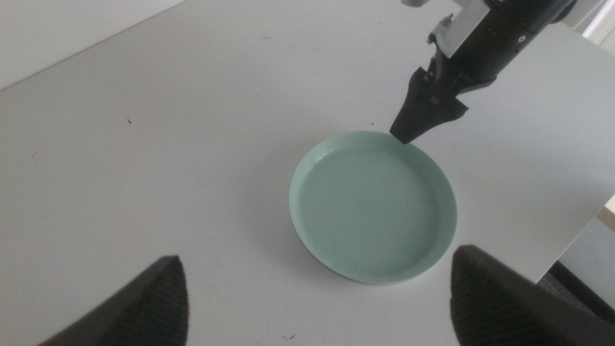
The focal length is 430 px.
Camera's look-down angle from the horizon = 58°
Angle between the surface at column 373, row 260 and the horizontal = 5°
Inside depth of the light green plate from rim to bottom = 2.2 centimeters
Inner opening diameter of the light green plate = 18.3 centimeters
